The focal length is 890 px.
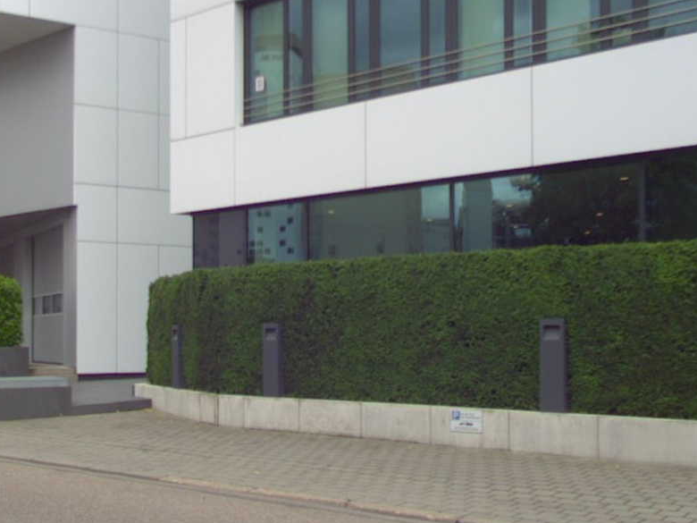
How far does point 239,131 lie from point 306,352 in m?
5.16

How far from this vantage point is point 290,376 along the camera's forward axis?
12.0 meters

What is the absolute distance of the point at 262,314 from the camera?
40.7 feet

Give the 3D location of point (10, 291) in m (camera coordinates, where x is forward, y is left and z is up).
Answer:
(19.82, 7.78, -0.65)

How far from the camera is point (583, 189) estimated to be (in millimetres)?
36880

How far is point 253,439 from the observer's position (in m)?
11.3

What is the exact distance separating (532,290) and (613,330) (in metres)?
1.01

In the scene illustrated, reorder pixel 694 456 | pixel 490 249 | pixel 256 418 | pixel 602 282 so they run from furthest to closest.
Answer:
1. pixel 256 418
2. pixel 490 249
3. pixel 602 282
4. pixel 694 456

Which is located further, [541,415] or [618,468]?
[541,415]

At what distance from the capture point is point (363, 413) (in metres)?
11.2

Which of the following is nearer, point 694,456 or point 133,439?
point 694,456

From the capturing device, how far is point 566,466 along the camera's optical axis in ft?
29.8

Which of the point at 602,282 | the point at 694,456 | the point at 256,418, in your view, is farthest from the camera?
the point at 256,418

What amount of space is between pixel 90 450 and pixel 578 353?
18.9 ft

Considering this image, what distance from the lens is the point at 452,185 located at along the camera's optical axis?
527 inches

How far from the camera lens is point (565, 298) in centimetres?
999

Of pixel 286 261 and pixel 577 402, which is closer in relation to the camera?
pixel 577 402

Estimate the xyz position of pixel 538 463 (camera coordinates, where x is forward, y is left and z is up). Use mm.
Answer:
(9268, -1915, -2011)

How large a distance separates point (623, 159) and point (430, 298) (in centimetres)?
323

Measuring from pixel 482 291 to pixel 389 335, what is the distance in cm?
135

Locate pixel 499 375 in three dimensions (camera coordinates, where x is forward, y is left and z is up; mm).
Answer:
(10358, -1696, -1261)

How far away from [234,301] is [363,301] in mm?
2193

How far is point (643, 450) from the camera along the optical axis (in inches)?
367
